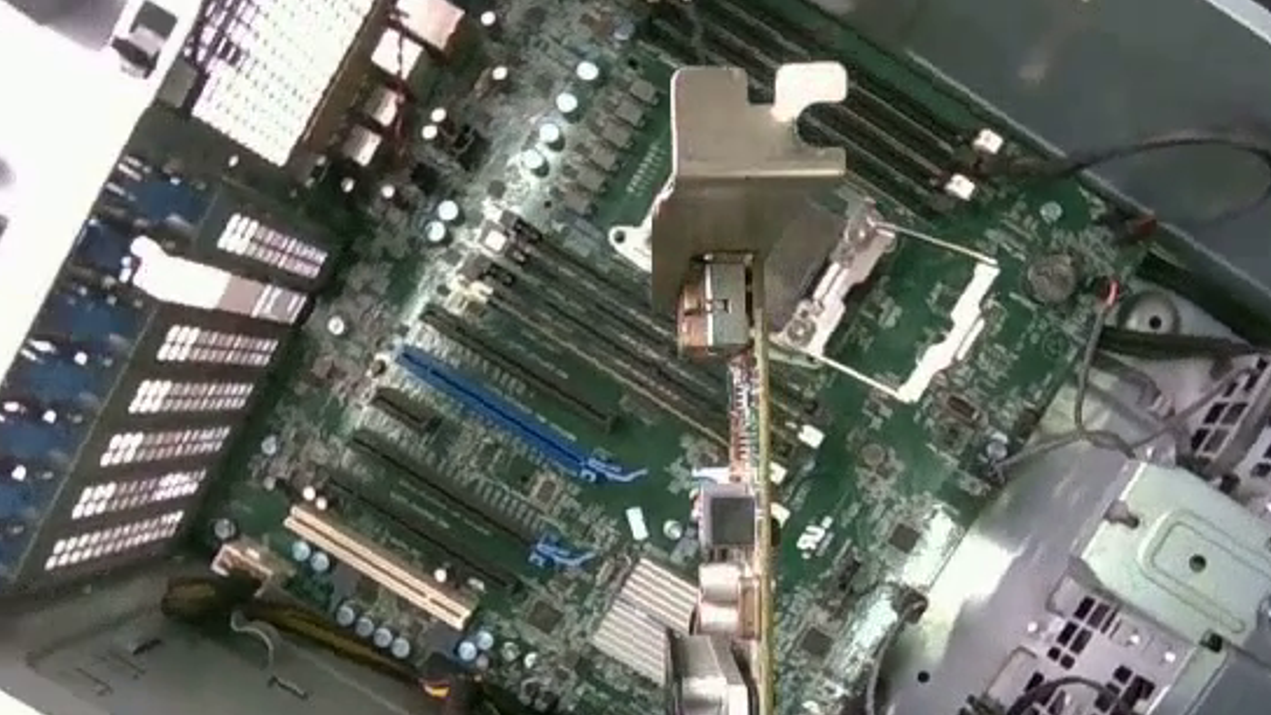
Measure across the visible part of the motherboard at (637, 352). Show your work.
Real size ≈ 30.2 cm
Edges: (326, 165), (954, 543)
Apparent size = √((954 - 326)² + (543 - 165)²) = 733 px
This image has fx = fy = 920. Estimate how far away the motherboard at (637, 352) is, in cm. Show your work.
Depth = focal length × real size / apparent size = 920 × 30.2 / 733 = 37.9 cm
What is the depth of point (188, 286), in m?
0.288
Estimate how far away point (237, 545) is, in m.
0.378
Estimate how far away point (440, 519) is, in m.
0.393
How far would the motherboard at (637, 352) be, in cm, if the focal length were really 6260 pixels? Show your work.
Depth = focal length × real size / apparent size = 6260 × 30.2 / 733 = 257.9 cm
